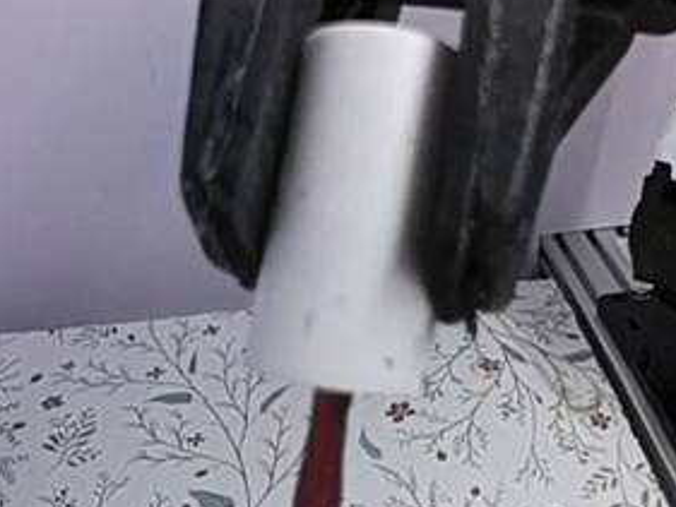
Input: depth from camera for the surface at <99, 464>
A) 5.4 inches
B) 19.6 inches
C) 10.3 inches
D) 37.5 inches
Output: B) 19.6 inches
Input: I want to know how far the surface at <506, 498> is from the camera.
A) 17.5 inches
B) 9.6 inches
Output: A) 17.5 inches
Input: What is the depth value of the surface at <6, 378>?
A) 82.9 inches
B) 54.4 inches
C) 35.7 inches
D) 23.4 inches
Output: D) 23.4 inches
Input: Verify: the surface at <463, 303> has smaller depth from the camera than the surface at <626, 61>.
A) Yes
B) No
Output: A) Yes
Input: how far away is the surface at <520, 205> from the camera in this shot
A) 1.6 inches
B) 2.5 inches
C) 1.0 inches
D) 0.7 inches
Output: B) 2.5 inches
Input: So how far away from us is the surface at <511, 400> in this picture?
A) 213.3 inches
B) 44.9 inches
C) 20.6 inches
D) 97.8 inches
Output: C) 20.6 inches
